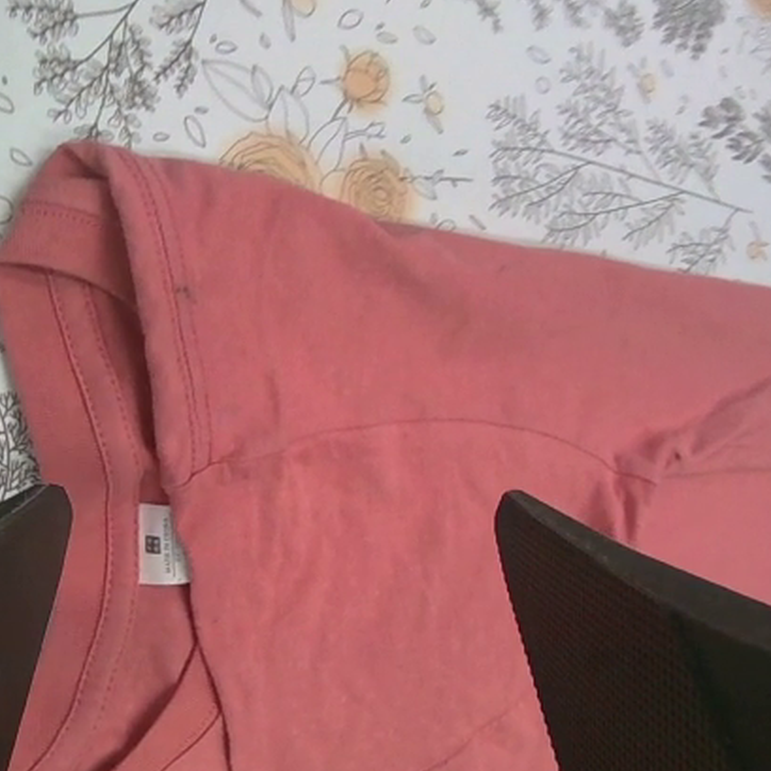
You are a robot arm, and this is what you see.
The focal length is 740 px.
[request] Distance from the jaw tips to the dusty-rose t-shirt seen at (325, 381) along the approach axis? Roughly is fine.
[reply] 9 cm
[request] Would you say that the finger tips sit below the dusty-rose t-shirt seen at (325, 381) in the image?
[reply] Yes
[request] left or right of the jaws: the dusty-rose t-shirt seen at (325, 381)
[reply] Right
